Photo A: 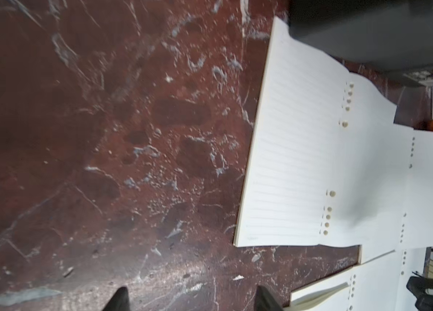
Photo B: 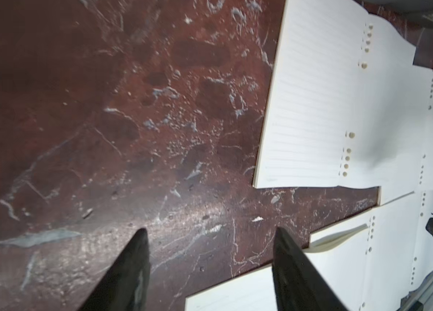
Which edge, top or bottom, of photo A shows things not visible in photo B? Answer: top
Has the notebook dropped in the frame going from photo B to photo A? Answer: yes
